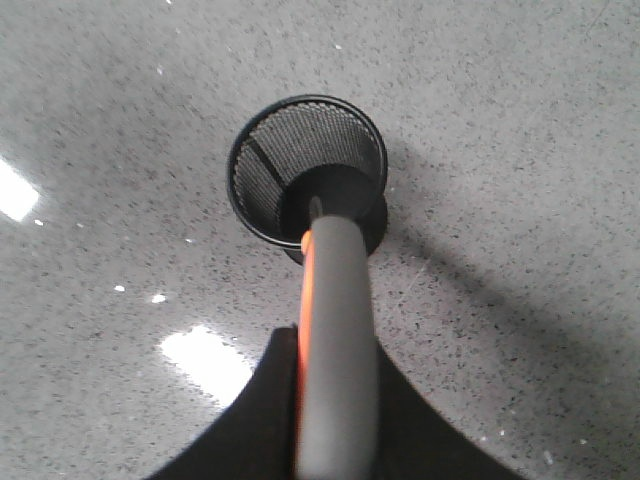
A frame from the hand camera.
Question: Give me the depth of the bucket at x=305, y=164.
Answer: About 35.4 cm

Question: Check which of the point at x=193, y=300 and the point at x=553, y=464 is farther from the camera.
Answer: The point at x=193, y=300

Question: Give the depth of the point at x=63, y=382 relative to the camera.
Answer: About 35.4 cm

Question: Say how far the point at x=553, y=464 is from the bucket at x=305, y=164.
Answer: About 24.7 cm

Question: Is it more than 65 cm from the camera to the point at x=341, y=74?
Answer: No

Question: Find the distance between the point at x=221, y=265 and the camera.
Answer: About 35.9 cm

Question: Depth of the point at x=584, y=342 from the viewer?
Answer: About 31.0 cm

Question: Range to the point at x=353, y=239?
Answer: About 8.9 cm

